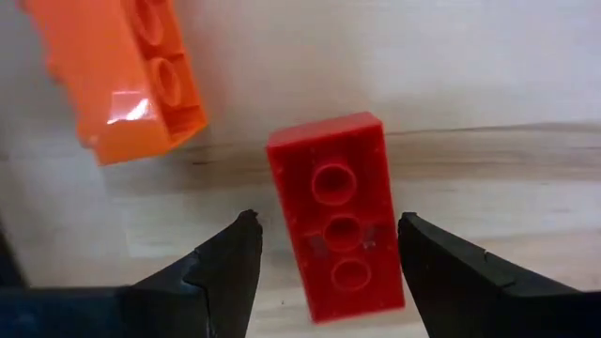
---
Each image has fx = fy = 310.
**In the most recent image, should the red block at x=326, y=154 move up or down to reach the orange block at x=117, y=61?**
up

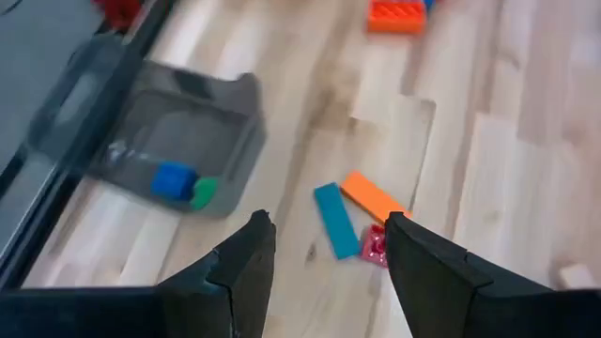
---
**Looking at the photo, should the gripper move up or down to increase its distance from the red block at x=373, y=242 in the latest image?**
up

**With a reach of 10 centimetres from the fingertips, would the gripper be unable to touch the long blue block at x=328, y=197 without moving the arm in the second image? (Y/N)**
Y

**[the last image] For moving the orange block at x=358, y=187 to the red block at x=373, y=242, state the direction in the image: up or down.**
down

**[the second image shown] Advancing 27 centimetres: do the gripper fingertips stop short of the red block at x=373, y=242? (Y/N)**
N

